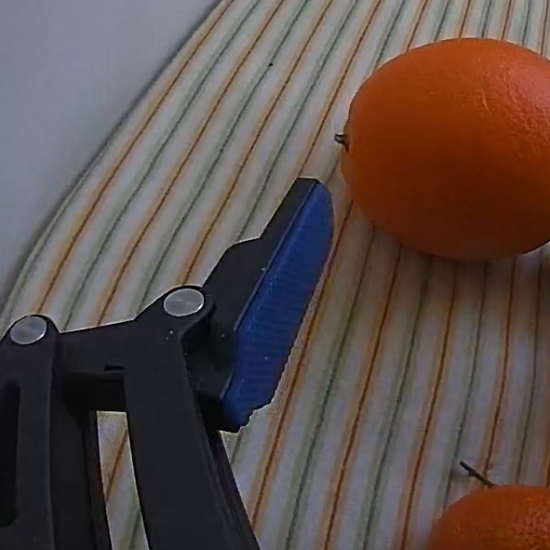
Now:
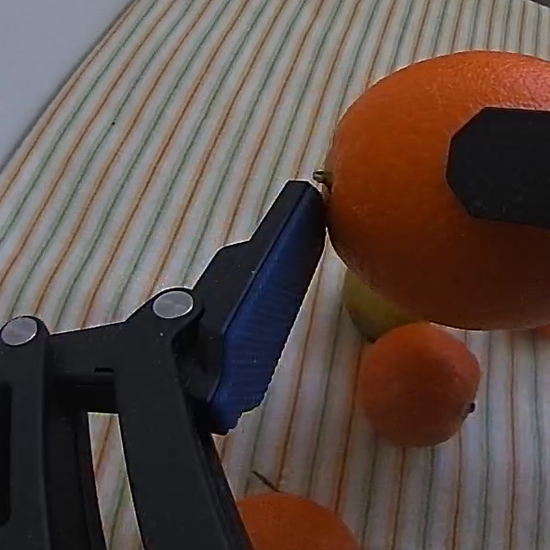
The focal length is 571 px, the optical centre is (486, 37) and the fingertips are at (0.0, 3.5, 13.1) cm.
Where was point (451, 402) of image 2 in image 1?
out of view
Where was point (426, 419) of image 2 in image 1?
out of view
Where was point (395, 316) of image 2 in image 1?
out of view
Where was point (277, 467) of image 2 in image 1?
[485, 454]
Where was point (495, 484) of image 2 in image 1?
out of view
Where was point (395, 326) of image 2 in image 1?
out of view
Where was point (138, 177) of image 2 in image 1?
[308, 121]
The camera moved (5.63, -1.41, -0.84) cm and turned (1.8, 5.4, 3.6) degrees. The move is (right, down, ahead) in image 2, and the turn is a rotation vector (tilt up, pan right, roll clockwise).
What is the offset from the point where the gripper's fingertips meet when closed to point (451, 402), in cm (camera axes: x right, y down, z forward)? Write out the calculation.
In image 1: out of view, so can't triangulate
Estimated depth ≈ 13.5 cm
Right of the camera ≈ -1.0 cm
Down from the camera ≈ 10.1 cm
From the fingertips = (right, down, depth) − fingertips = (-1.0, 10.1, 13.5) − (0.0, 3.5, 13.1) = (-1.0, 6.6, 0.4) cm
Would the fingertips close on that exact spot? no
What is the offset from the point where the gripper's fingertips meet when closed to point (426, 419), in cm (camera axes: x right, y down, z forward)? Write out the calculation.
In image 1: out of view, so can't triangulate
Estimated depth ≈ 13.2 cm
Right of the camera ≈ -1.7 cm
Down from the camera ≈ 10.6 cm
From the fingertips = (right, down, depth) − fingertips = (-1.7, 10.6, 13.2) − (0.0, 3.5, 13.1) = (-1.7, 7.1, 0.1) cm
Would the fingertips close on that exact spot? no
